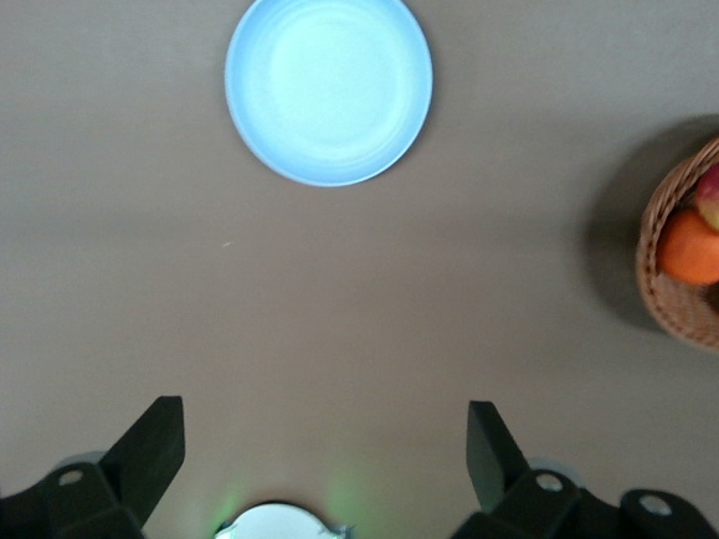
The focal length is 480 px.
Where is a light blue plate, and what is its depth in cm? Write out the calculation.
Position in the image: (329, 67)
Edges: (225, 78), (431, 78)
Apparent size = 431 − 225 = 206 px
Physical size ≈ 19.9 cm
Distance = focal length × physical size / apparent size = 480 × 19.9 / 206 = 46.4 cm
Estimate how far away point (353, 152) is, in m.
0.49
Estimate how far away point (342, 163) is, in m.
0.50
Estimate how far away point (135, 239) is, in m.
0.55
